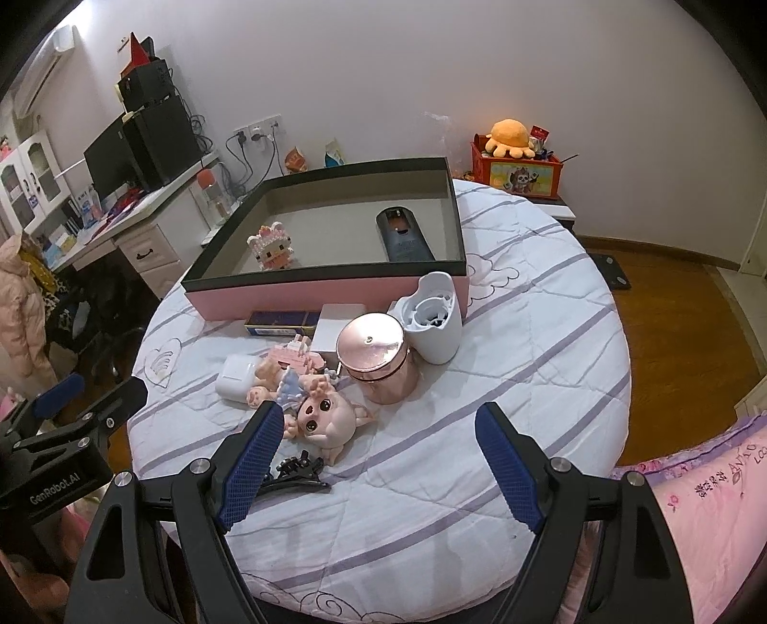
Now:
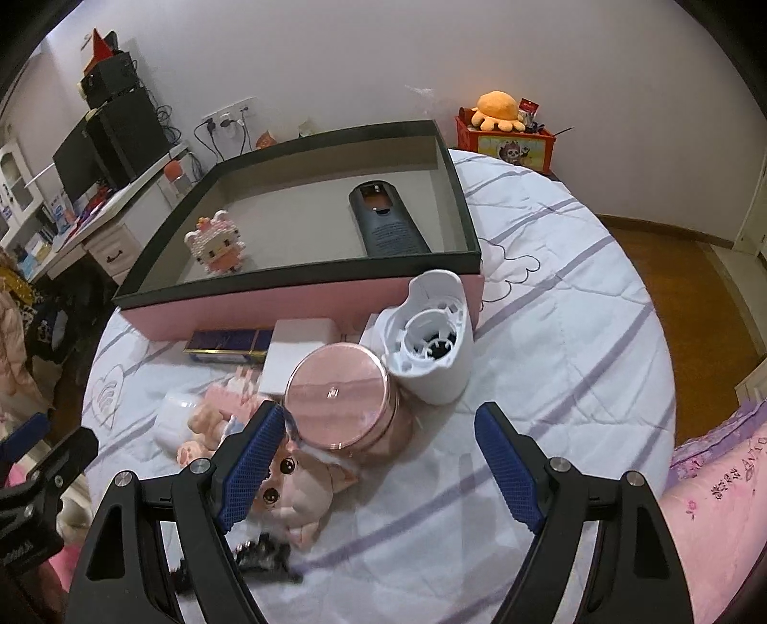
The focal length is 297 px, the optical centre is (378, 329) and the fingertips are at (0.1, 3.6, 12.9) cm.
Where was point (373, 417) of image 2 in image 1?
[393, 354]
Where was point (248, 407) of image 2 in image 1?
[302, 359]
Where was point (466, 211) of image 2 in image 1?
[460, 233]
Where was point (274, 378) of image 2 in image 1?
[322, 342]
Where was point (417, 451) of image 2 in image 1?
[420, 393]
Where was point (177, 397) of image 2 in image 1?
[239, 357]
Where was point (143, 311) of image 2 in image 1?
[205, 294]
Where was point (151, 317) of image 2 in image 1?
[212, 299]
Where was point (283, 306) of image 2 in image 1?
[326, 294]
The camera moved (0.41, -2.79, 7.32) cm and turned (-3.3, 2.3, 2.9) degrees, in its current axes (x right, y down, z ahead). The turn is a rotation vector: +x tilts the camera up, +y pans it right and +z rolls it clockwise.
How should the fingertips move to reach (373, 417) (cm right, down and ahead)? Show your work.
Match in image 1: (393, 354)
Lens distortion: small
Corrected for the turn = (393, 354) rotated by (3.3, -2.3, -2.9) degrees = (382, 336)
Shift in y = 336 - 417 = -81 px
Pixels from centre = 336 - 329 = 7 px
Depth = (focal length · move down - pixels from centre · move ahead) / shift = (297 · (-2.79) - 7 · 7.32) / (-81) = (-828.63 - 51.24) / (-81) = -879.87 / (-81) = 10.9 cm
Right of the camera = (x - centre x) · depth / focal length = (373 - 378) · 10.9 / 297 = -0.2 cm
Down from the camera = (y - centre y) · depth / focal length = (417 - 329) · 10.9 / 297 = 3.2 cm
From the fingertips = (right, down, depth) - fingertips = (-0.2, 3.2, 10.9) - (0.1, 3.6, 12.9) = (-0.3, -0.4, -2.0) cm
If I closed now, would that point be between the fingertips? yes
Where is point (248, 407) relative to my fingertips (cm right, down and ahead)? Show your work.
Match in image 1: (302, 359)
Lens distortion: too large to triangulate
Depth by eye ≈ 14.1 cm
Right of the camera ≈ -6.8 cm
Down from the camera ≈ 4.1 cm
From the fingertips = (right, down, depth) - fingertips = (-6.8, 4.1, 14.1) - (0.1, 3.6, 12.9) = (-6.9, 0.5, 1.2) cm
If I closed now, would that point be between the fingertips? no
